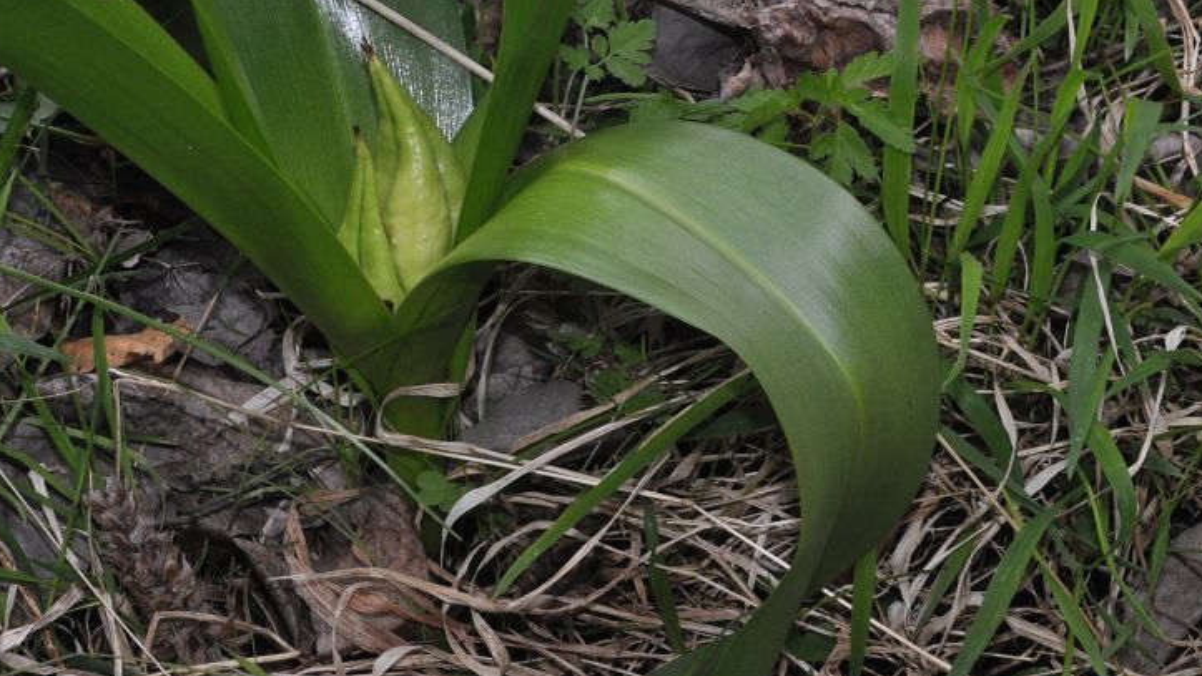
Question: How far away does the pale yellow-green bud sit from the point where this was shot?
Answer: 18.2 in.

Question: How far from the pale yellow-green bud at [408, 181] is point [660, 236]?
Answer: 2.6 in.

Question: 40 in — is point [135, 341] closer than that to the camera? True or false?
Answer: True.

